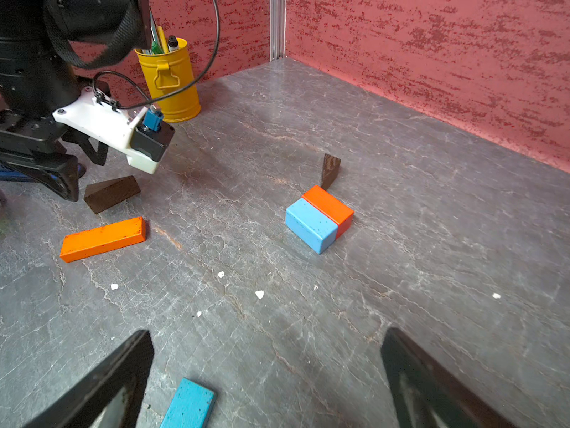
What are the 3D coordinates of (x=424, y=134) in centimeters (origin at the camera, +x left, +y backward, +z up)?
(-24.9, -45.6, 13.5)

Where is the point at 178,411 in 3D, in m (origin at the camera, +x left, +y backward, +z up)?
(0.081, -0.177, -0.139)

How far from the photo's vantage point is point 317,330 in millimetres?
234

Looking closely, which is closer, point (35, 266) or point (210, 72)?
point (35, 266)

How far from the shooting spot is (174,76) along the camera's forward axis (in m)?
0.404

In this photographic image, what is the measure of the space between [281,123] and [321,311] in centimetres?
34.5

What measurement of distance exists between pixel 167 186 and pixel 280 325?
25.1 centimetres

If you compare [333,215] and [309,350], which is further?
[333,215]

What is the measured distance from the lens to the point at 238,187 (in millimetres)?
351

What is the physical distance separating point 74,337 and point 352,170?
0.392m

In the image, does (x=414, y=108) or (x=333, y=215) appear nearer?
(x=333, y=215)

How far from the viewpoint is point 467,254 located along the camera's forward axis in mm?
297

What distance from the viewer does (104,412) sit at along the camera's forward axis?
0.067 m

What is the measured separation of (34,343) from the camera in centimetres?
20.7

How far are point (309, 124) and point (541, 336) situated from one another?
1.302ft

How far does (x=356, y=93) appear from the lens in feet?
1.837

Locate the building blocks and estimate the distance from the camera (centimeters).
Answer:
(319, 218), 28.3 centimeters

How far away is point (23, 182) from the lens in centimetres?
33.9
